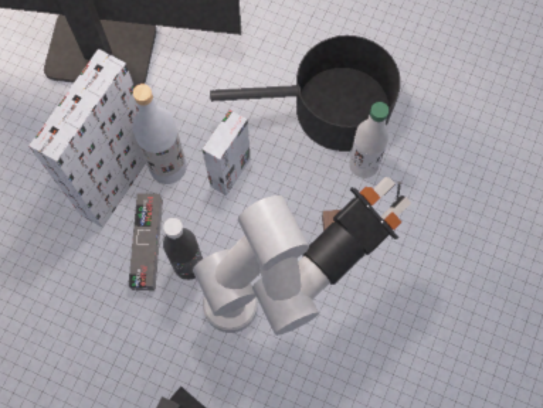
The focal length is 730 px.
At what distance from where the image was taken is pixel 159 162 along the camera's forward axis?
135.5 cm

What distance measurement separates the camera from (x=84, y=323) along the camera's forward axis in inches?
53.41

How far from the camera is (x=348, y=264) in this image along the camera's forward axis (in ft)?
3.707

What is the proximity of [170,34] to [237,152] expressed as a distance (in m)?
0.380

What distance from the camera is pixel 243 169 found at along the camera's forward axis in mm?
1457

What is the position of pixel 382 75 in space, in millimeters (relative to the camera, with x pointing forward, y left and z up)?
(1496, -225, 261)

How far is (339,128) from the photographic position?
1.378 metres

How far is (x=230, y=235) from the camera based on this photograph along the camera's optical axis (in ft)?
4.649

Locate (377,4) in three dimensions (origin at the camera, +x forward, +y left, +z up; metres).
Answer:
(1.601, -0.230, 0.431)

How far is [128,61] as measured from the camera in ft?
5.065

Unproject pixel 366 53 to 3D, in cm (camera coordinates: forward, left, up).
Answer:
(147.5, -19.0, 30.2)

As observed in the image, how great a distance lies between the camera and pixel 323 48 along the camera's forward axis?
146.1 cm

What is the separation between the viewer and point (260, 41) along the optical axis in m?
1.571
